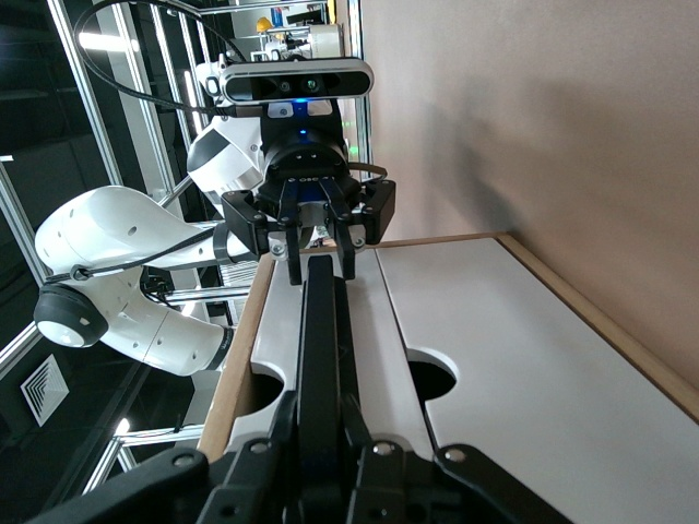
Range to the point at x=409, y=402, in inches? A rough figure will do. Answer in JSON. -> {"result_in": 7}
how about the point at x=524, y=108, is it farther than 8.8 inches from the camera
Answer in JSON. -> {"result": true}
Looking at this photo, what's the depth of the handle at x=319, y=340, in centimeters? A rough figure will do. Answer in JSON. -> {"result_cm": 17}
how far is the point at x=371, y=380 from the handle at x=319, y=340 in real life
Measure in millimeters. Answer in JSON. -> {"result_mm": 36}
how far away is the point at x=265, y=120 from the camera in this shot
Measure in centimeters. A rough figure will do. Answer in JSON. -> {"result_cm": 32}
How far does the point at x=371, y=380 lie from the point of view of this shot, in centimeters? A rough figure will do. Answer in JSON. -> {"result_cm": 19}
